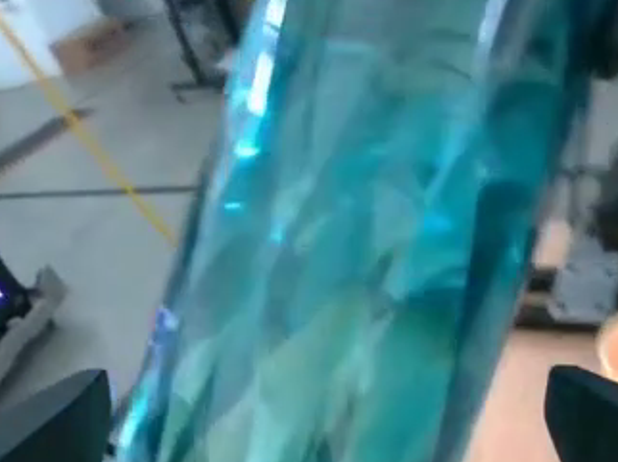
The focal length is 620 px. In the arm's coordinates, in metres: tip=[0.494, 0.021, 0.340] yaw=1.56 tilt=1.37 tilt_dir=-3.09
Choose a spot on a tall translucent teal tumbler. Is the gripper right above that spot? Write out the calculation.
Tall translucent teal tumbler: pixel (405, 94)
Spot straight below the gripper: (349, 447)
Error right in the image ≈ 0.028 m
Error up in the image ≈ 0.042 m
Image right, in the arm's axes = (cos(yaw), sin(yaw)) = (cos(1.56), sin(1.56)) = (0.011, 1.000)
Image up, in the arm's axes = (-sin(yaw), cos(yaw)) = (-1.000, 0.011)
Move = error right × image right + error up × image up = 0.028 × (0.011, 1.000) + 0.042 × (-1.000, 0.011) = (-0.042, 0.028) m
Target = tip + move = (0.494, 0.021) + (-0.042, 0.028) = (0.452, 0.049) m
Distance to move = √((-0.042)² + 0.028²) = 0.050 m
Lined up (within 0.02 m)? 0.050 ≥ 0.02, so no
